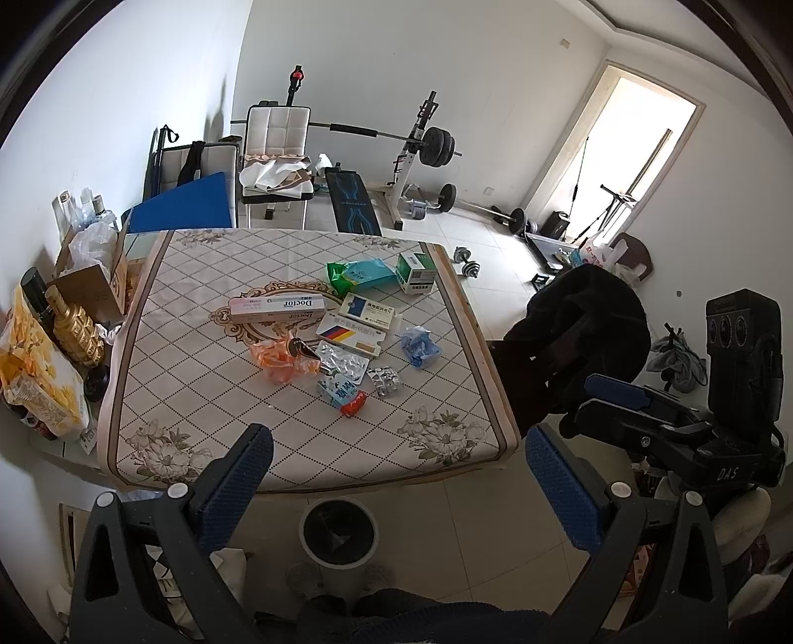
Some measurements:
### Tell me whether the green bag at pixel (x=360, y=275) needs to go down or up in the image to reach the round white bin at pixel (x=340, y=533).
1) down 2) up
1) down

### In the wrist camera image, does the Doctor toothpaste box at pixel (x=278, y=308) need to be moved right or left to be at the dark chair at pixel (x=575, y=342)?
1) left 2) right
2) right

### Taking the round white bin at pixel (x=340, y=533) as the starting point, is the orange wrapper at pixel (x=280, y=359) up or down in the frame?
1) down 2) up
2) up

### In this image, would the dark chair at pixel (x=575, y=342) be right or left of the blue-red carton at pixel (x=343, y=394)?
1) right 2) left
1) right

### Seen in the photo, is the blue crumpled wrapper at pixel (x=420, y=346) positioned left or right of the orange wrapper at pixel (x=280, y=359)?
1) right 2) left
1) right

